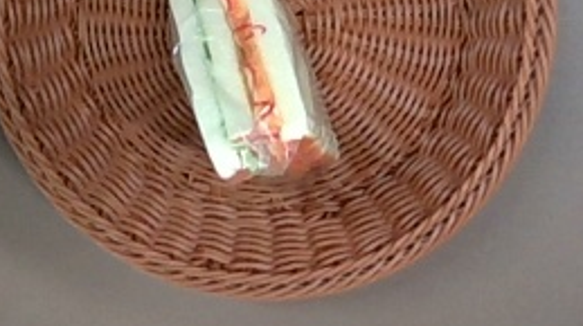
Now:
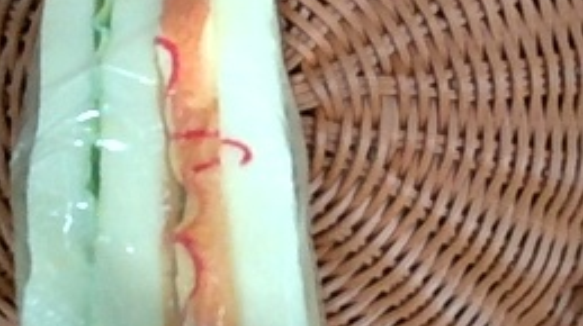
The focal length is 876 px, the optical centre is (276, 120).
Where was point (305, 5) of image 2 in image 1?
out of view
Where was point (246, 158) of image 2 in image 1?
[264, 30]
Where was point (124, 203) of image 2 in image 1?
[221, 59]
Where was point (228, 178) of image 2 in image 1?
[258, 39]
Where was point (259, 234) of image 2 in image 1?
[274, 57]
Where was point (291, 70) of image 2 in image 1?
out of view
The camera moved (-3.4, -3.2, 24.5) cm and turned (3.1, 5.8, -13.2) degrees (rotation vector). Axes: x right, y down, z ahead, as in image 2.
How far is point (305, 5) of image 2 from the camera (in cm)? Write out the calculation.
Same point in image 1: out of view, so can't triangulate
Estimated depth ~ 23.1 cm
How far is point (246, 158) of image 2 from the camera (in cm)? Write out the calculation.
Same point in image 1: (264, 30)
Lens distortion: small
Without the rotation = (264, 30) rotated by (-3.1, -5.8, 13.2) degrees = (191, 66)
Disparity in y = 66 - 158 = -92 px
Pixels from centre = 66 - 120 = -54 px
Depth = (focal length * move down - pixels from centre * move ahead) / disparity = (876 * (-3.2) - (-54) * 24.5) / (-92) = (-2803.2 - (-1323)) / (-92) = -1480.2 / (-92) = 16.1 cm
